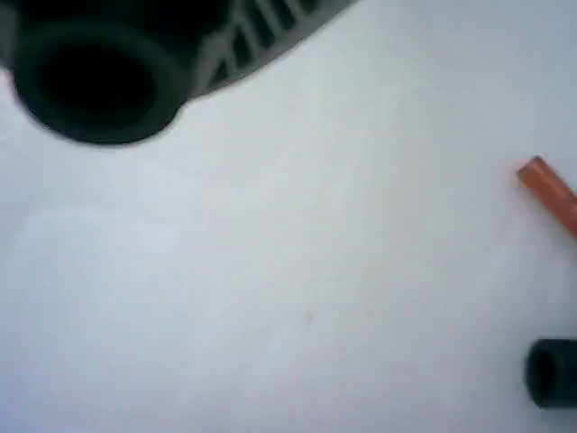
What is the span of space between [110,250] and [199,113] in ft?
0.34

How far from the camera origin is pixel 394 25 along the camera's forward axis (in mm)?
238

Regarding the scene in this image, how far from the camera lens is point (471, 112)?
9.63 inches

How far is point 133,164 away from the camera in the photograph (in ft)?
0.83

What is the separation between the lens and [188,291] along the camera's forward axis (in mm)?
265

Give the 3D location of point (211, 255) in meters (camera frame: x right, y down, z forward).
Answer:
(-0.046, 0.029, 0.262)

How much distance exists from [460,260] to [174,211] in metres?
0.18

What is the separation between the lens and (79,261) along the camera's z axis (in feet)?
0.86

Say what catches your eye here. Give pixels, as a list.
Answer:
- sleeve (95, 86)

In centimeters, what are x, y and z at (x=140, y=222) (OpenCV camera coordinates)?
(-9.0, 0.8, 25.9)

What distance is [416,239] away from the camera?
0.845ft

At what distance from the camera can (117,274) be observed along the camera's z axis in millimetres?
264

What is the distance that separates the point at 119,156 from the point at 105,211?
1.42 inches

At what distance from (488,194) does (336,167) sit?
95 mm

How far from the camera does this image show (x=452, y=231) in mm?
257
